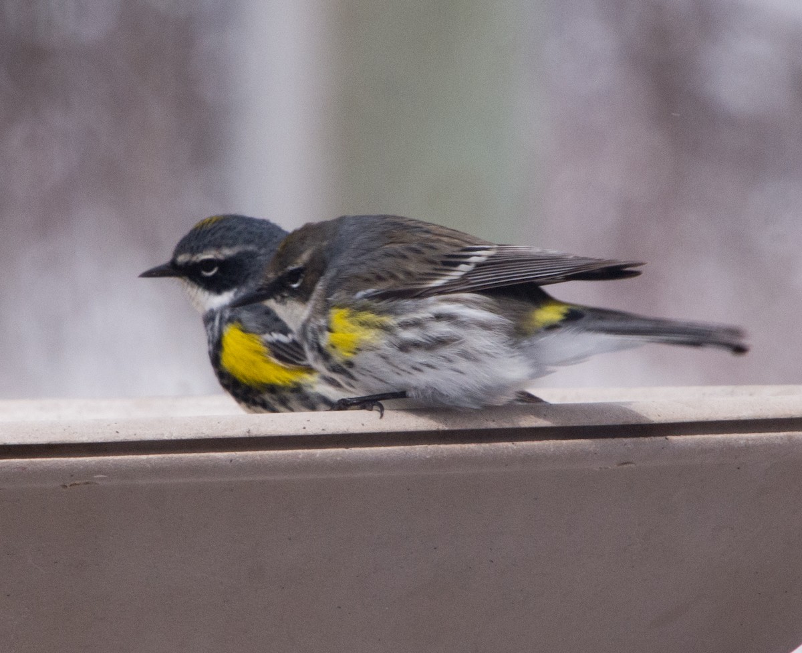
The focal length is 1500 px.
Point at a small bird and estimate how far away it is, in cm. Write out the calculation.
Pixel: (446, 312)
Opposite edges: (242, 296), (743, 344)
Size in pixels = sqrt((743 - 242)^2 + (344 - 296)^2) = 503 px
Physical size: about 12.6 cm
Distance = focal length * physical size / size in pixels = 1500 * 12.6 / 503 = 37.6 cm
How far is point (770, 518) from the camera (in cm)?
30.5
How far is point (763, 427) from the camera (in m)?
0.30
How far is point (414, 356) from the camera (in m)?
0.37
